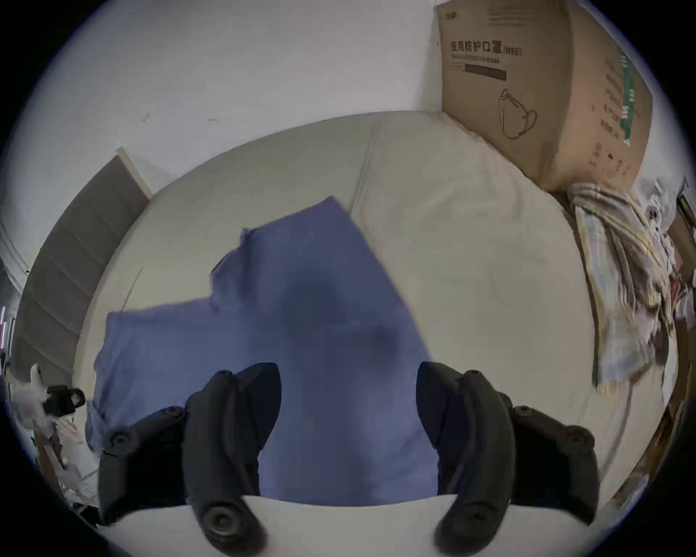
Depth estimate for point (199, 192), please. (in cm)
around 47.9 cm
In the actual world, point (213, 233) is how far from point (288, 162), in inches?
around 9.7 in
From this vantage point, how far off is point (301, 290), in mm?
around 221 mm
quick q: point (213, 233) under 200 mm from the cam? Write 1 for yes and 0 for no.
0
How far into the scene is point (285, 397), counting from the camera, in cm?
around 16.1 cm
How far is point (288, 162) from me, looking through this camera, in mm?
around 429 mm
